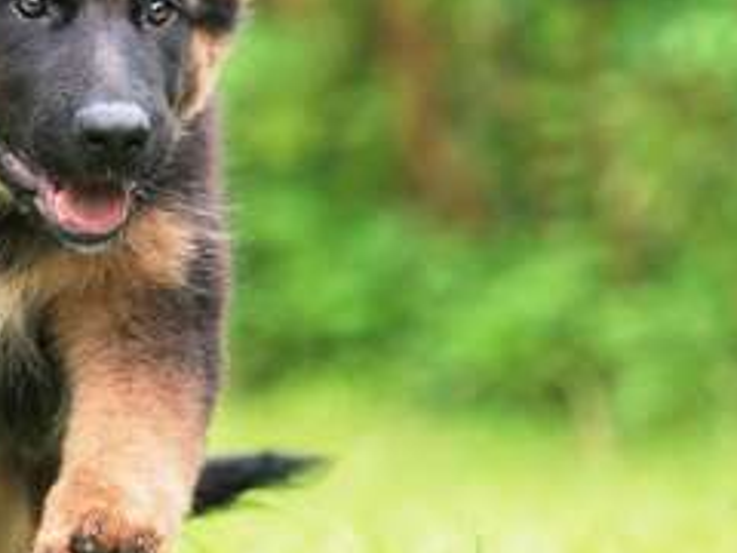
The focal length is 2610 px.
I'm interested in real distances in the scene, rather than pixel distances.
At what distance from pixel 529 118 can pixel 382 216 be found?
2.99ft

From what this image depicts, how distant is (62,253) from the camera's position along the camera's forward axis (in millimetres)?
4043

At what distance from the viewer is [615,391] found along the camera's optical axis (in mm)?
8719

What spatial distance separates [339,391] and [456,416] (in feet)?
2.23

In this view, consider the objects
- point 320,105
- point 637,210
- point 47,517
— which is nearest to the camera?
point 47,517

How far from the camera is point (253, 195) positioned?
10377 mm

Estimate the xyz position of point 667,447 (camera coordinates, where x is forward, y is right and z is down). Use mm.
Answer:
(8191, 939, 534)

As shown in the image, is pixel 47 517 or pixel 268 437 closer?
pixel 47 517

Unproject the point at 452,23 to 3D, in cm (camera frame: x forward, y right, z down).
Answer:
(963, 31, -94)

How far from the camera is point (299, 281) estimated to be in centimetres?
1019

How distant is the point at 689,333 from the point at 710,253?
0.87ft

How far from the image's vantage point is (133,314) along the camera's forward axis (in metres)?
3.97

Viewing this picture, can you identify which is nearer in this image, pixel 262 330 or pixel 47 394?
pixel 47 394

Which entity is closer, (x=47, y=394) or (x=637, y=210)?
(x=47, y=394)

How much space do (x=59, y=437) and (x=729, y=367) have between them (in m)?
4.32

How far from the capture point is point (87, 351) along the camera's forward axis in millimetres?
3965

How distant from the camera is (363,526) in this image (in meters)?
5.93

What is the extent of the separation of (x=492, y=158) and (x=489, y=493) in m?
2.62

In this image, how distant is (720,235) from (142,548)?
496 cm

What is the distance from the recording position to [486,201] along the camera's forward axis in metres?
9.59

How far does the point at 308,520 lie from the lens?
6.21m

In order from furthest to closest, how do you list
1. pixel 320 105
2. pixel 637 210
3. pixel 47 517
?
1. pixel 320 105
2. pixel 637 210
3. pixel 47 517

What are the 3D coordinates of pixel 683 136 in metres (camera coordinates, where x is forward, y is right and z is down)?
(8.26, 1.00, -0.44)
